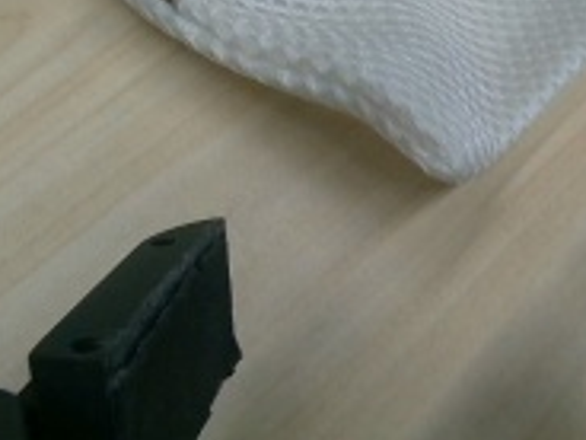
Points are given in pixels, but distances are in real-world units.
- measured distance the point at (4, 30) to the point at (36, 231): 4.8 cm
- measured distance the point at (514, 167) to the point at (358, 189): 3.3 cm
- measured distance the point at (434, 97) to the point at (320, 231): 3.3 cm
- greater camera distance (the point at (434, 97), the point at (4, 30)): the point at (4, 30)
